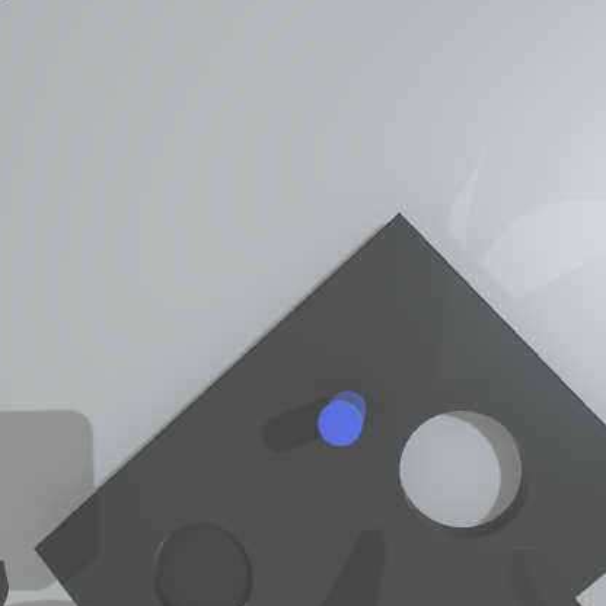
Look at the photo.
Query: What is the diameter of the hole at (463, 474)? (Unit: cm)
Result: 2.6 centimetres
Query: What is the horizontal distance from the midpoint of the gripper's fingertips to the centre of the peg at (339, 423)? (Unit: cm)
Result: 2.2 centimetres
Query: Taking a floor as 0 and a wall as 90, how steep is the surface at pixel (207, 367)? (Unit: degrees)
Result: 0°
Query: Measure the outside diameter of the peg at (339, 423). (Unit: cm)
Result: 0.8 centimetres
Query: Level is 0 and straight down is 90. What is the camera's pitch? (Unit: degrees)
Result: 83°
